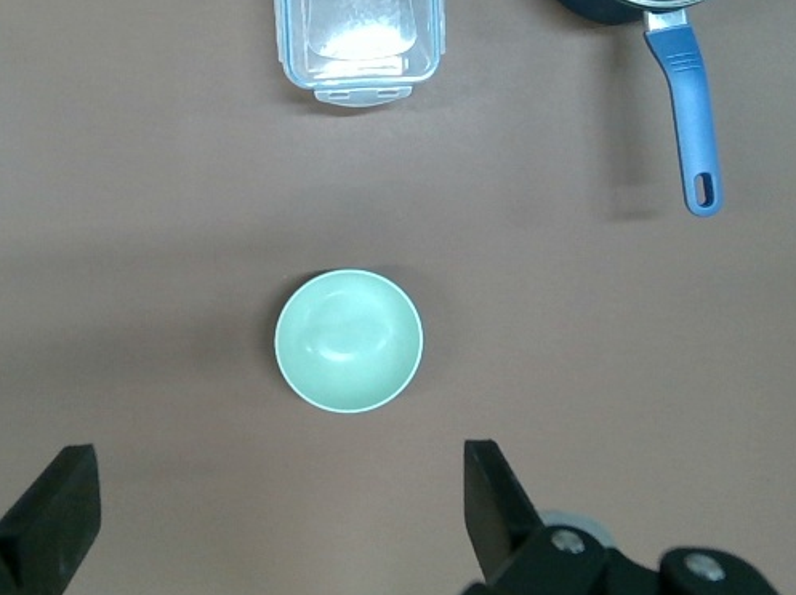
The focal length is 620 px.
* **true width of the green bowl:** 0.14 meters
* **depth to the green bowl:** 0.61 meters
